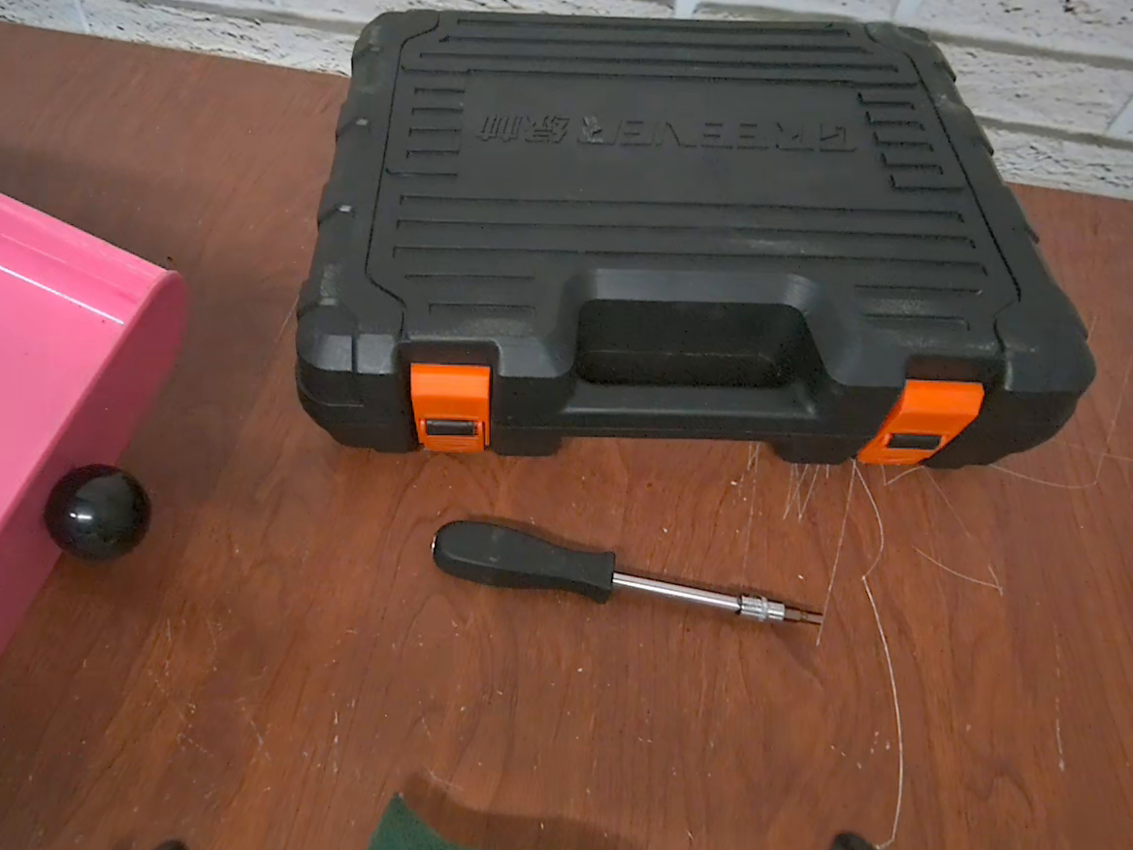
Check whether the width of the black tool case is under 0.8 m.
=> yes
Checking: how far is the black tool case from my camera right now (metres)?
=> roughly 0.320 m
